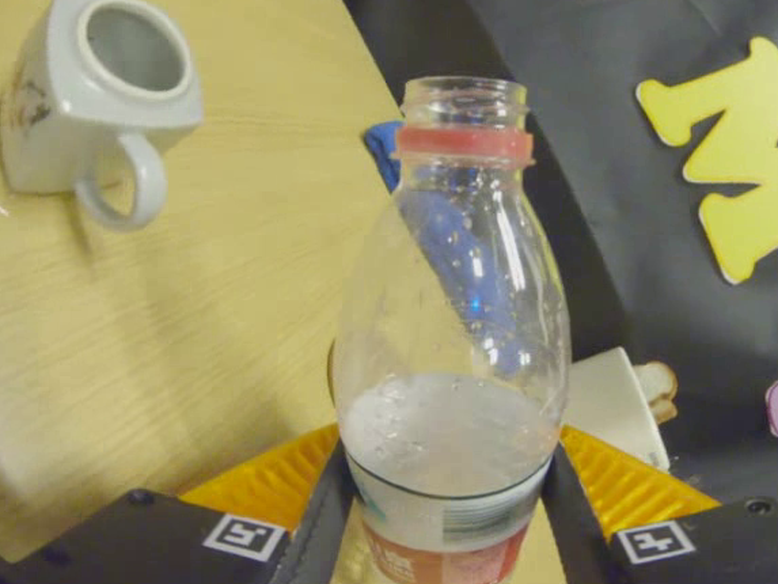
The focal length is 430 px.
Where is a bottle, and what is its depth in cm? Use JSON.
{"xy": [454, 334], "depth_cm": 9.2}
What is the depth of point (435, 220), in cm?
9.6
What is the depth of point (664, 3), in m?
0.55
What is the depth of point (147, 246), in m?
0.18
